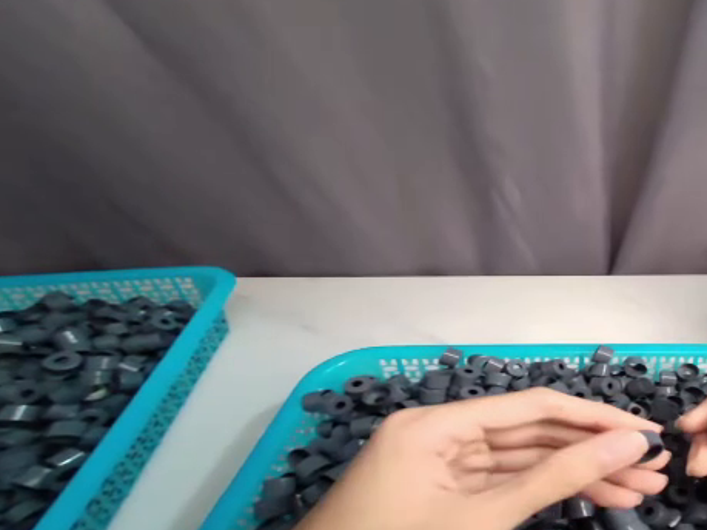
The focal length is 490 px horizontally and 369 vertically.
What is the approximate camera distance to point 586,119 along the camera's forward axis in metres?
0.322

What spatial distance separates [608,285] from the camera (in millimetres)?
440

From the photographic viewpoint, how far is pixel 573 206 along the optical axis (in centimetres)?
38.1

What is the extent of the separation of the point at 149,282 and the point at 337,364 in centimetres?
20.8

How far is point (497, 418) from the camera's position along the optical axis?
16.9 cm

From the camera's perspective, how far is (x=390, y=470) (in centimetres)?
16.2

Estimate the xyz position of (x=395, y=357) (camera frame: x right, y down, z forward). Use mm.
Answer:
(22, 76, 335)

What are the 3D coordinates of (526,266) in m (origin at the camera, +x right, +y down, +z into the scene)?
(0.145, 0.000, 0.458)

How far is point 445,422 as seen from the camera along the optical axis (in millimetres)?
169

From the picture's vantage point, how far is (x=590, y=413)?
16.5 centimetres

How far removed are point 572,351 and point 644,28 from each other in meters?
0.288

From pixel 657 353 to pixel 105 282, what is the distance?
0.410 meters

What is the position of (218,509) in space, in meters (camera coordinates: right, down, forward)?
(-0.053, 0.143, 0.268)

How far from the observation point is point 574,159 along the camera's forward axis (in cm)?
34.8

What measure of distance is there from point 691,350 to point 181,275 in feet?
1.256

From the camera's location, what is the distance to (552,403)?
0.551 feet
